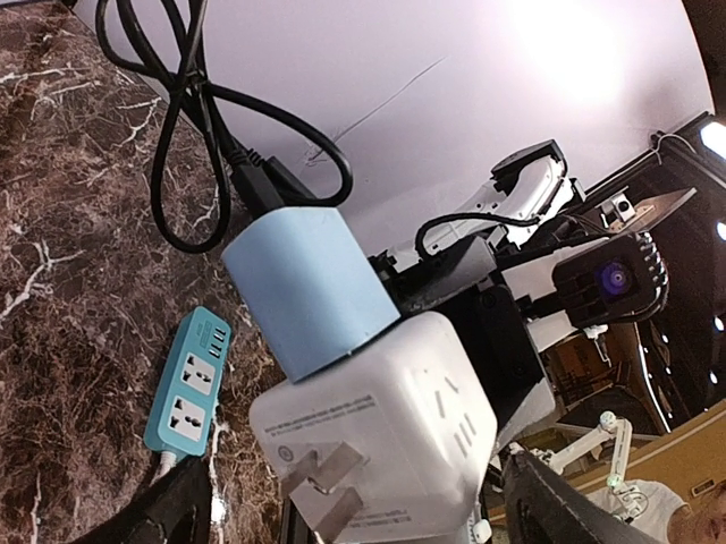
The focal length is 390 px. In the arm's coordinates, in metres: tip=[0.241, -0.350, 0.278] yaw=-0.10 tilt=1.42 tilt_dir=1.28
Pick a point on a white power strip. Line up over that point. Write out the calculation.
White power strip: at (391, 430)
Going straight down, the gripper lands at: (362, 480)
Error right in the image ≈ -0.008 m (measured parallel to the ground, though from here the point appears right of the landing spot)
Error up in the image ≈ 0.006 m
Image right, in the arm's axes = (cos(yaw), sin(yaw)) = (cos(-0.10), sin(-0.10)) = (0.995, -0.100)
Image up, in the arm's axes = (-sin(yaw), cos(yaw)) = (0.100, 0.995)
Move = error right × image right + error up × image up = -0.008 × (0.995, -0.100) + 0.006 × (0.100, 0.995) = (-0.007, 0.007) m
Goal = tip + move = (0.241, -0.350) + (-0.007, 0.007) = (0.234, -0.343) m
Distance to move = √((-0.007)² + 0.007²) = 0.010 m
Lined up to begin with (within 0.02 m)? 0.010 < 0.02, so yes
